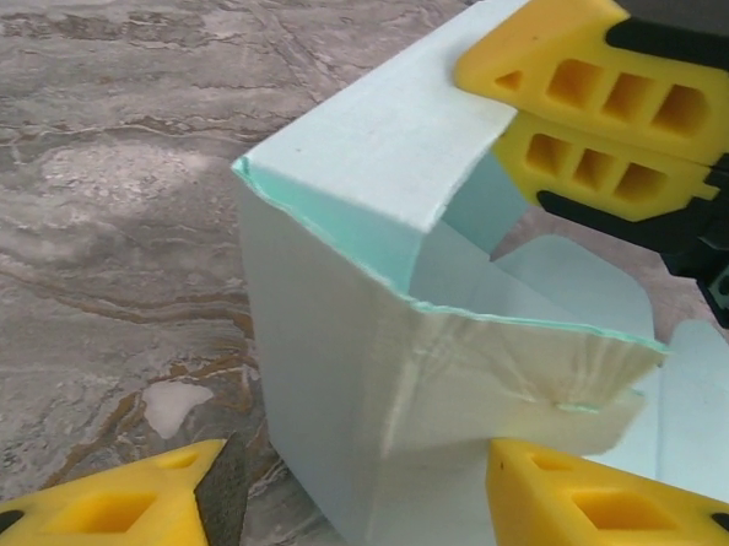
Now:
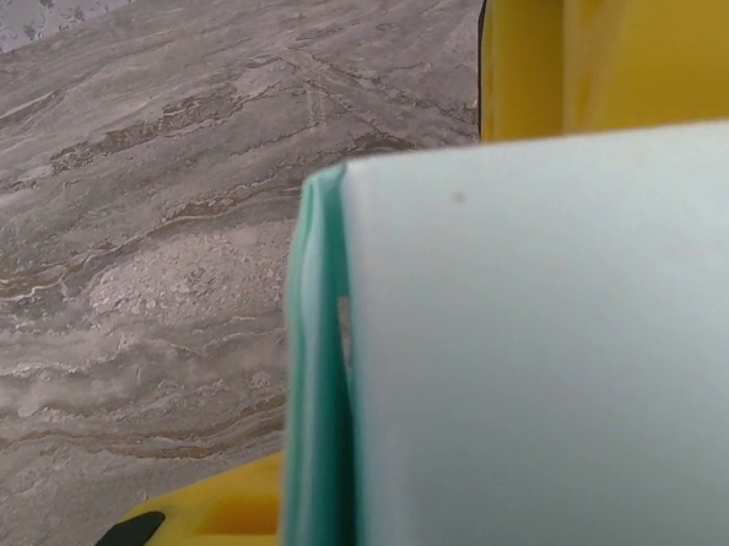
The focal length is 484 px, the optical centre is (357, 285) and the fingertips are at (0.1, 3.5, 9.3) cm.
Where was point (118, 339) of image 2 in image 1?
[70, 213]
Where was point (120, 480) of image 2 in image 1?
[66, 324]
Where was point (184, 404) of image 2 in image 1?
[128, 280]
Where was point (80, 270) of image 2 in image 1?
[33, 140]
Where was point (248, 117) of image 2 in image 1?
[212, 56]
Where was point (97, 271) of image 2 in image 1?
[51, 147]
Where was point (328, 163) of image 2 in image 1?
[277, 125]
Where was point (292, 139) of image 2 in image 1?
[250, 92]
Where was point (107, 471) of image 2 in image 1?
[54, 315]
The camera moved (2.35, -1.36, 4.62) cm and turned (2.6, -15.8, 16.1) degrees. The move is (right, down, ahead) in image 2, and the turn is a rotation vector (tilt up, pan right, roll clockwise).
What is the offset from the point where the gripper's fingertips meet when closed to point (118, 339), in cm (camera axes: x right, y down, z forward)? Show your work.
Same point in image 1: (70, 213)
Lens distortion: small
Corrected for the turn = (70, 213) rotated by (-2.6, 15.8, -16.1) degrees = (223, 297)
Parallax in x = 223 - 118 = 105 px
Pixels from centre = 223 - 357 = -134 px
Depth = (focal length × move right - pixels from centre × move ahead) / parallax = (484 × 2.35 - (-134) × 4.62) / 105 = (1137.4 - (-619.08)) / 105 = 1756.48 / 105 = 16.7 cm
Right of the camera = (x - centre x) × depth / focal length = (118 - 357) × 16.7 / 484 = -8.2 cm
Down from the camera = (y - centre y) × depth / focal length = (339 - 285) × 16.7 / 484 = 1.9 cm
Offset = (right, down, depth) - fingertips = (-8.2, 1.9, 16.7) - (0.1, 3.5, 9.3) = (-8.3, -1.6, 7.4) cm
Between the fingers? no
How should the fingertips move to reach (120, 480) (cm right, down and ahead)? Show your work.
Same point in image 1: (66, 324)
Lens distortion: small
Corrected for the turn = (66, 324) rotated by (-2.6, 15.8, -16.1) degrees = (244, 394)
Parallax in x = 244 - 120 = 124 px
Pixels from centre = 244 - 357 = -113 px
Depth = (focal length × move right - pixels from centre × move ahead) / parallax = (484 × 2.35 - (-113) × 4.62) / 124 = (1137.4 - (-522.06)) / 124 = 1659.46 / 124 = 13.4 cm
Right of the camera = (x - centre x) × depth / focal length = (120 - 357) × 13.4 / 484 = -6.6 cm
Down from the camera = (y - centre y) × depth / focal length = (480 - 285) × 13.4 / 484 = 5.4 cm
Offset = (right, down, depth) - fingertips = (-6.6, 5.4, 13.4) - (0.1, 3.5, 9.3) = (-6.7, 1.9, 4.1) cm
Between the fingers? no
